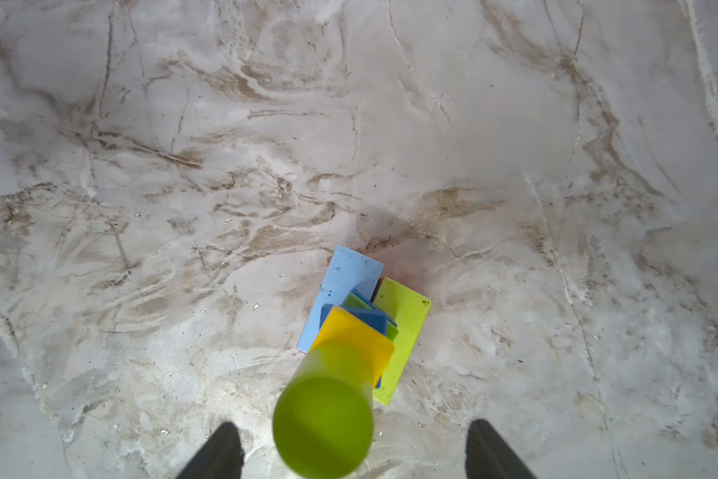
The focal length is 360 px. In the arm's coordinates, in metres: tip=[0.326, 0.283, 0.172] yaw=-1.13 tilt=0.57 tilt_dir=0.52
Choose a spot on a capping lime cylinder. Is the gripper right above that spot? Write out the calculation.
Capping lime cylinder: pixel (323, 428)
Spot straight below the gripper: (352, 426)
Offset right in the image ≈ -0.008 m
Offset up in the image ≈ -0.001 m
Image right, in the arm's axes = (cos(yaw), sin(yaw)) = (cos(-1.13), sin(-1.13)) = (0.427, -0.904)
Image up, in the arm's axes = (-sin(yaw), cos(yaw)) = (0.904, 0.427)
Move = offset right * image right + offset up * image up = -0.008 * (0.427, -0.904) + (-0.001) * (0.904, 0.427) = (-0.004, 0.007) m
Target = tip + move = (0.326, 0.283) + (-0.004, 0.007) = (0.322, 0.290) m
Length of the move = sqrt((-0.004)^2 + 0.007^2) = 0.008 m
Lined up (within 0.02 m)? 0.008 < 0.02, so yes
